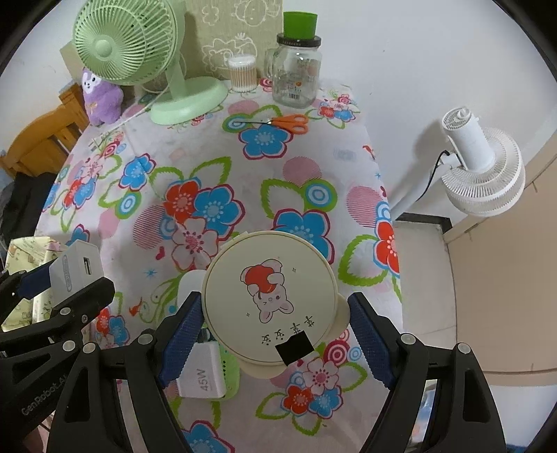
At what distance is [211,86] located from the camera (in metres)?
0.35

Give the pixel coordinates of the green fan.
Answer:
(127, 41)

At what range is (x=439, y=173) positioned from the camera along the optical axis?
44.5cm

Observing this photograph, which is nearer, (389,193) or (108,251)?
(108,251)

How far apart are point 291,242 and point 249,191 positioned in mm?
175

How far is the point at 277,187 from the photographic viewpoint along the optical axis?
277mm

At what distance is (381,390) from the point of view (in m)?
0.18

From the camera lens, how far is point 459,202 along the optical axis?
40.4 centimetres

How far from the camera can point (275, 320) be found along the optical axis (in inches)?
4.21

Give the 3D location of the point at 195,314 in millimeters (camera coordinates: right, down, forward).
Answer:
(-40, 38, 97)

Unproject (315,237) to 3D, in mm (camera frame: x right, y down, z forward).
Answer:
(46, -2, 252)

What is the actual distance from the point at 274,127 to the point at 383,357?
35.0cm

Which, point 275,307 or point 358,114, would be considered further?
point 358,114

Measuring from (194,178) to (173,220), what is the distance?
0.232ft

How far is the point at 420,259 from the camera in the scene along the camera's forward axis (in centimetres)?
100.8

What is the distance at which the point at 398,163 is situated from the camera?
2.124 ft

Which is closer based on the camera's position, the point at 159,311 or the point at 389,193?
the point at 159,311

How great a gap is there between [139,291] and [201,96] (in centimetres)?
36.8
